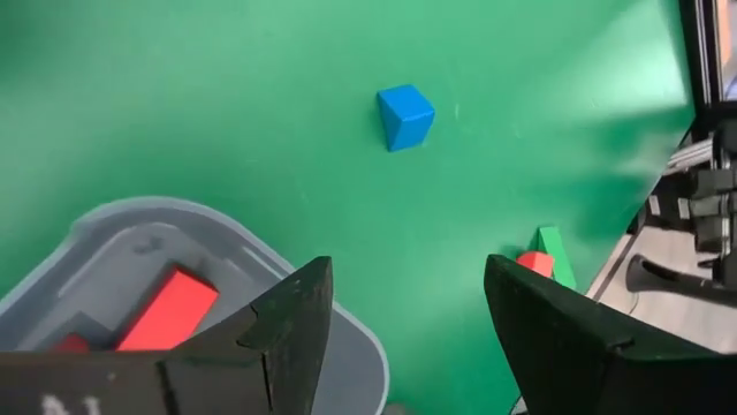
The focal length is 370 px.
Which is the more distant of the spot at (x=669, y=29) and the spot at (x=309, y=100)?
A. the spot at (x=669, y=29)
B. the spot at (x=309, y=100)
A

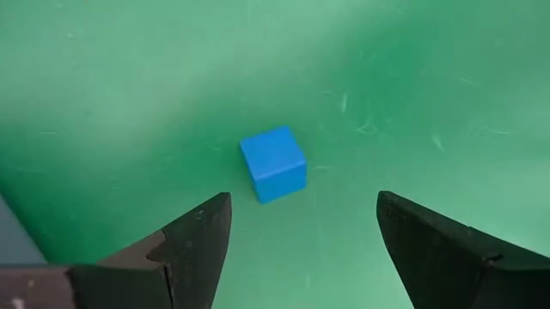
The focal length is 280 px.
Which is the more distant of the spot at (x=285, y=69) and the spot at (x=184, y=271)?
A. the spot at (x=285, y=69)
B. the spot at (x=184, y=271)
A

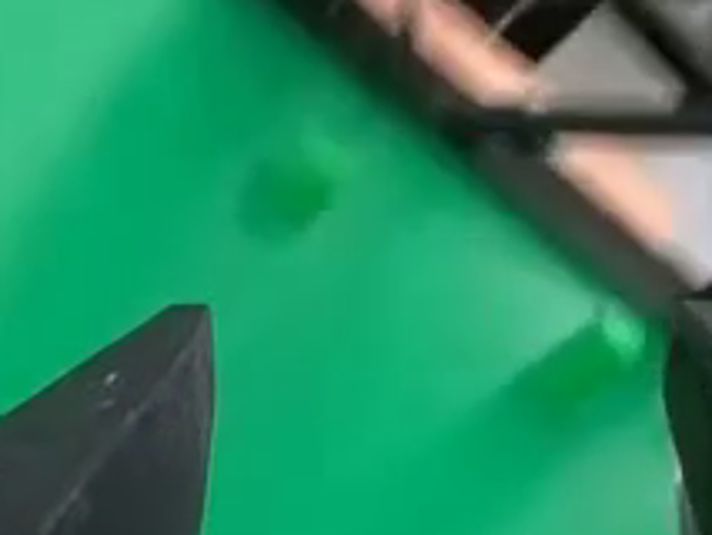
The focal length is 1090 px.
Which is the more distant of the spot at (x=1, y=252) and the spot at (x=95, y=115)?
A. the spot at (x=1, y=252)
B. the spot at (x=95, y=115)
B

